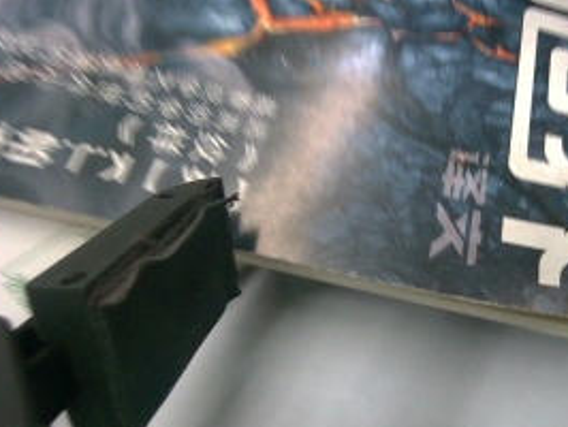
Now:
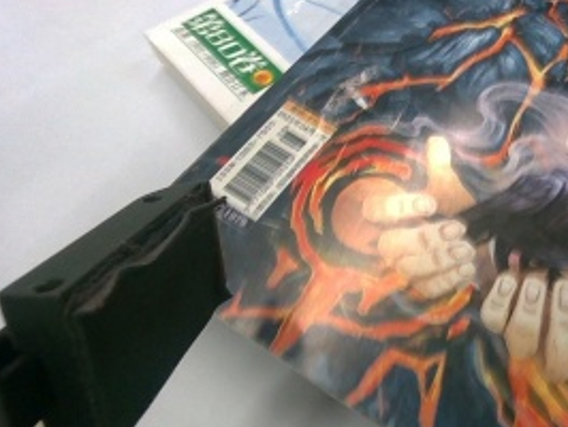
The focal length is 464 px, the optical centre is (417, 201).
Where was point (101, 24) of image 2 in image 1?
out of view
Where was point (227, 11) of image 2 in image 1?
out of view
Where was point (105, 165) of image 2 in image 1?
out of view
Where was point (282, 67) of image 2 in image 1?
out of view
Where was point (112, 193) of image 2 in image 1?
out of view
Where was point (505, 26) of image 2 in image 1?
out of view
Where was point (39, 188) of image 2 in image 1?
out of view
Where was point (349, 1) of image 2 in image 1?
out of view
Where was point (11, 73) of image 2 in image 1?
out of view
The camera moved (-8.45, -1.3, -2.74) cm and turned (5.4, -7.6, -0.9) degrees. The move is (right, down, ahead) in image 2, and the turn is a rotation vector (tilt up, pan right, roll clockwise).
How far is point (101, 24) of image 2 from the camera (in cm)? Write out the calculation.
In image 1: out of view, so can't triangulate
Depth by eye ≈ 19.5 cm
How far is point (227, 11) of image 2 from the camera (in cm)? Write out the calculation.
In image 1: out of view, so can't triangulate
Depth by eye ≈ 17.9 cm
